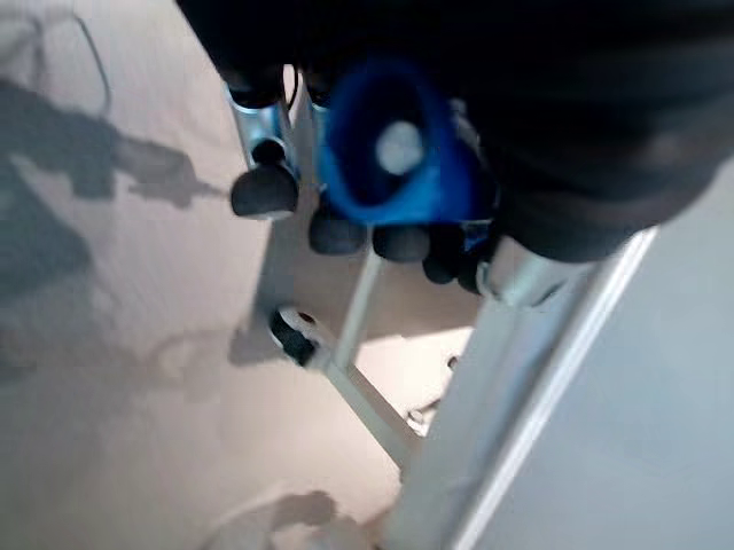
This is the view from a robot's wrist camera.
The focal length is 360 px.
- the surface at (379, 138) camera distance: 0.080 m.
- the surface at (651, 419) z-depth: 0.149 m.
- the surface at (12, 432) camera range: 0.488 m.
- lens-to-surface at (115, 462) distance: 0.605 m.
